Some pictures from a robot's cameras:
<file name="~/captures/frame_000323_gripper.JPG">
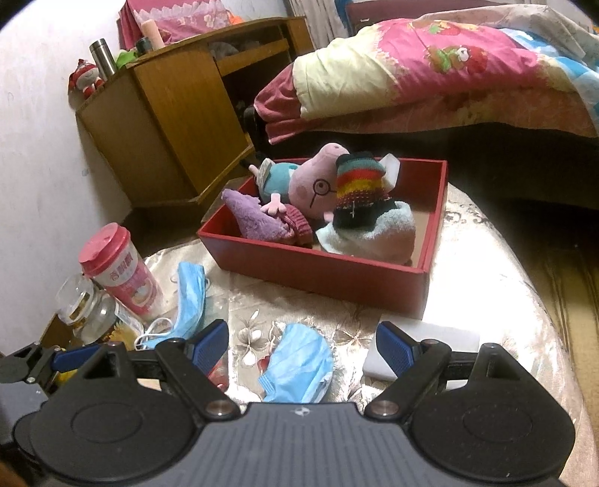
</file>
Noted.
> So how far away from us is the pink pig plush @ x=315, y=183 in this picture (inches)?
13 inches, roughly.
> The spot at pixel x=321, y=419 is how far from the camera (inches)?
Roughly 2 inches from the viewpoint.
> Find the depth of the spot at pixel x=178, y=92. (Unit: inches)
Depth: 27 inches.
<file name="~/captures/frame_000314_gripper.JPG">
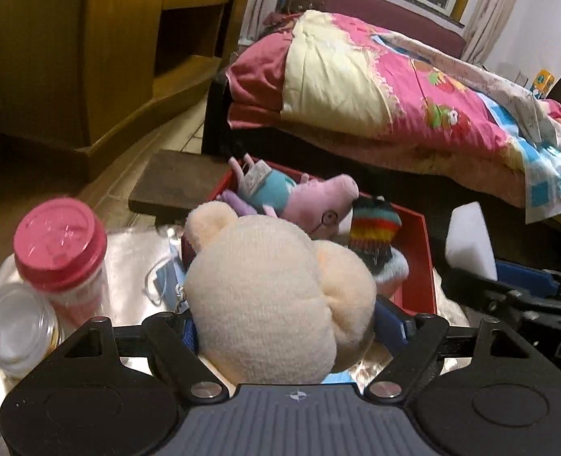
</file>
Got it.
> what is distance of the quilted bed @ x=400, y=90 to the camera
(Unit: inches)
It's about 18 inches away.
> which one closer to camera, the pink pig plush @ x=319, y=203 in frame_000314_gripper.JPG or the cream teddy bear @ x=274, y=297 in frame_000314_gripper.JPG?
Looks like the cream teddy bear.
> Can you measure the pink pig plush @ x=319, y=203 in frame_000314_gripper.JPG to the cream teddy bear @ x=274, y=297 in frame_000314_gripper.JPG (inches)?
It's about 11 inches.
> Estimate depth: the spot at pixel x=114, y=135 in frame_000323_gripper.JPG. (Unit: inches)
Somewhere near 30 inches.
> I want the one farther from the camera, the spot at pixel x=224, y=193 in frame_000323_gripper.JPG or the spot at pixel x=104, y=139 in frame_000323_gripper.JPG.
The spot at pixel x=104, y=139 in frame_000323_gripper.JPG is the farther one.
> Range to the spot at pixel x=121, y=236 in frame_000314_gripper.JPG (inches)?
Its depth is about 14 inches.
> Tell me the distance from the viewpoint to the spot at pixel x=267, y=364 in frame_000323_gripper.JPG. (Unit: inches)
11 inches from the camera.
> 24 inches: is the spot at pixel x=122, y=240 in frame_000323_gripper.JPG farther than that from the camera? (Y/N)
N.
